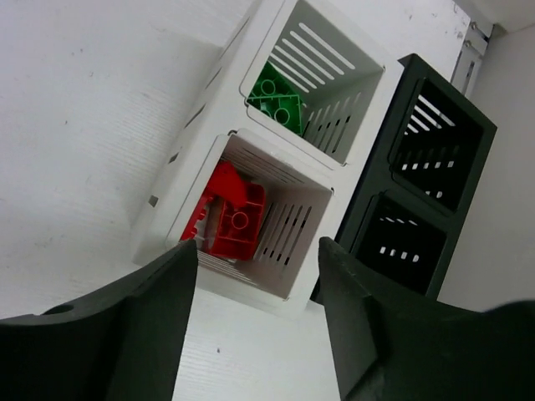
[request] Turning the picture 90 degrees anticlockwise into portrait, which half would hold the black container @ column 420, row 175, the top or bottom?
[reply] Top.
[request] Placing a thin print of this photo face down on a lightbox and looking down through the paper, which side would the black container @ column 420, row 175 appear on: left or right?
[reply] Left.
